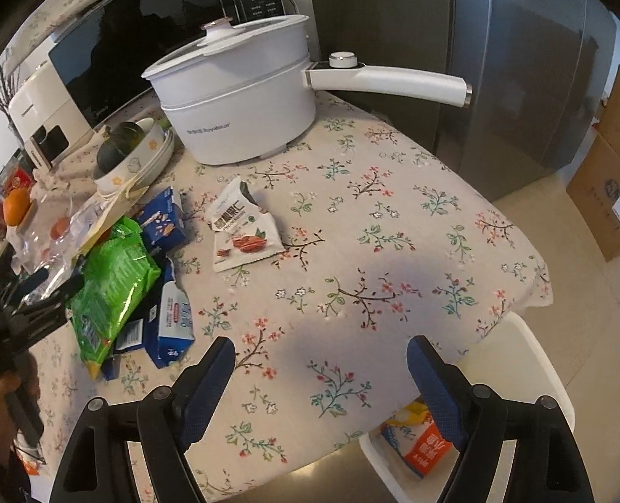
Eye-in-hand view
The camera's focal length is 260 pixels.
**Give a pixel on the white electric pot, and its distance along the optical axis in mm.**
[236, 114], 269 millimeters

